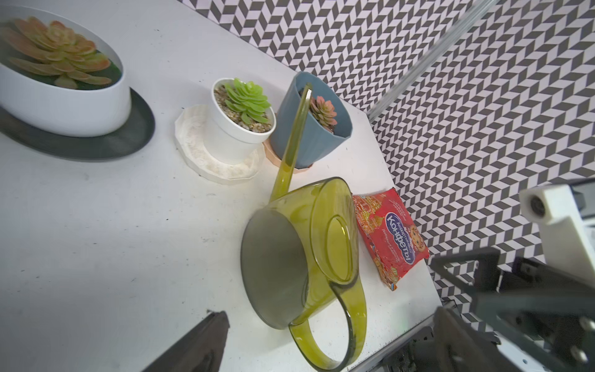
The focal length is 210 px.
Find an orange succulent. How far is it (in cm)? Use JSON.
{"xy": [69, 57], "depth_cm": 19.5}
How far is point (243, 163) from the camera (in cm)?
35.6
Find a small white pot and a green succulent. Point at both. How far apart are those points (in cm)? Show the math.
Small white pot: pixel (230, 142), depth ≈ 30.3 cm
Green succulent: pixel (246, 101), depth ≈ 29.6 cm
Offset in the image plane ≈ 5.9 cm
Depth offset = 30.3 - 29.6 = 0.7 cm
Distance = √(offset in the image plane² + depth offset²) = √(5.9² + 0.7²) = 5.9 cm
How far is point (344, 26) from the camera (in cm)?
61.6
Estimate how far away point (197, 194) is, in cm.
29.8
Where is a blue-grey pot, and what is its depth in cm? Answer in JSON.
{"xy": [319, 142], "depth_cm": 38.5}
